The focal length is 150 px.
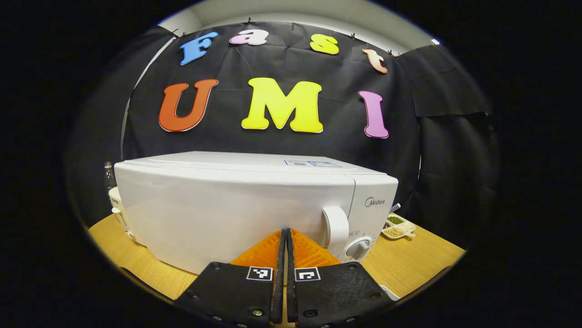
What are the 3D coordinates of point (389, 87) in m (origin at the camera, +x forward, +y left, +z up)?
(0.588, -0.597, 0.536)

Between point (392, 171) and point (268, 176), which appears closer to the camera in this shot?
point (268, 176)

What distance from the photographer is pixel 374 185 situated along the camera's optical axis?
0.437ft

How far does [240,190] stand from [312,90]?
0.623m

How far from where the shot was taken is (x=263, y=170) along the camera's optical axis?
0.140 meters

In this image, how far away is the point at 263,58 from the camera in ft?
1.722

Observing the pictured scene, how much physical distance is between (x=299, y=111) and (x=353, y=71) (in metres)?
0.464

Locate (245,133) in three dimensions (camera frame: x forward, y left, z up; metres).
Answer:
(0.537, 0.172, 0.148)

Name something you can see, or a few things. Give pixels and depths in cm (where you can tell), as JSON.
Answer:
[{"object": "white handle", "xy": [337, 226], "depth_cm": 11.5}, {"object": "toaster", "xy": [119, 212]}, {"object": "bottle", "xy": [109, 175]}, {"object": "knob", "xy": [358, 248], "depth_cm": 13.9}, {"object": "white microwave", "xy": [236, 205], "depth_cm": 12.1}]

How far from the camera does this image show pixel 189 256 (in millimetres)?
124

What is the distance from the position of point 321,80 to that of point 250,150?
19.62 inches

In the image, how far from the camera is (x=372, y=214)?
139 millimetres

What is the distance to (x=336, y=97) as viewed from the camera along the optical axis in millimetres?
581

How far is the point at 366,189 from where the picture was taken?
0.435 feet

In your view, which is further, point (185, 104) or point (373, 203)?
point (185, 104)

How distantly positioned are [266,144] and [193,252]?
0.483 meters

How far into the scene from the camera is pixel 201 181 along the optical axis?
0.114 metres

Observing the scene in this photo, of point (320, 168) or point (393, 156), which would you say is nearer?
point (320, 168)
